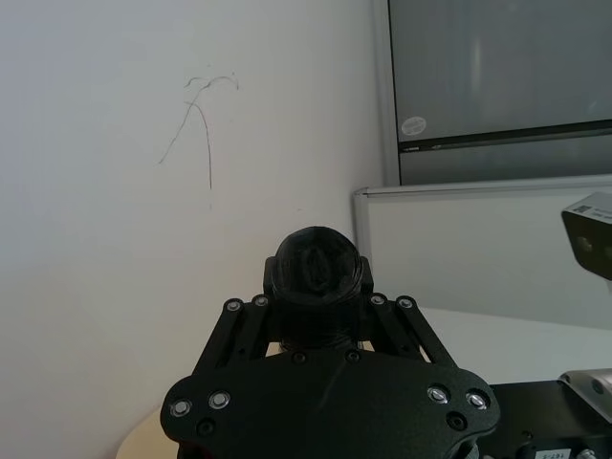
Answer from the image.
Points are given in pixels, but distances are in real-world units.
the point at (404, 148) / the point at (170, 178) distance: 100.7 centimeters
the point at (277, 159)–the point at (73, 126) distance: 33.9 centimeters
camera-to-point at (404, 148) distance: 127.5 centimeters
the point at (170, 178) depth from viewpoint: 42.2 centimeters
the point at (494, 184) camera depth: 85.1 centimeters
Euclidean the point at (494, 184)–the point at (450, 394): 85.4 centimeters
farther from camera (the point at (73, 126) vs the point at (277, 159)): the point at (277, 159)
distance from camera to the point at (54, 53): 30.1 centimeters
